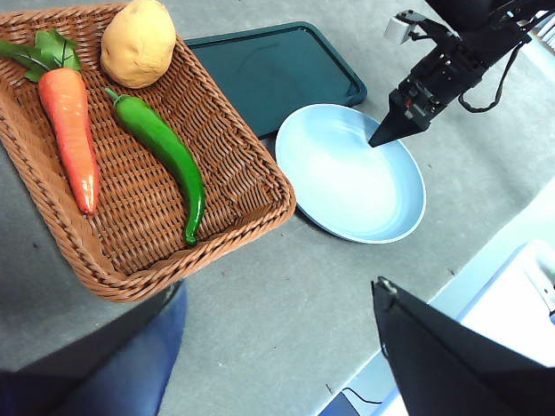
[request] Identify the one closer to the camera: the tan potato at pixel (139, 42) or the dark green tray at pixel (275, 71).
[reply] tan potato
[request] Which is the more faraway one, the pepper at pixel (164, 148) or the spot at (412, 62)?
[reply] spot at (412, 62)
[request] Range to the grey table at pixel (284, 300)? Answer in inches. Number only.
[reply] 15.3
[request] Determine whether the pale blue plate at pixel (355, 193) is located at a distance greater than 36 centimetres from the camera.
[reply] yes
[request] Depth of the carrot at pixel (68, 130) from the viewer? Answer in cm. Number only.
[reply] 34.9
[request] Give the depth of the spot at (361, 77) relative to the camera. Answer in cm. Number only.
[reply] 61.3
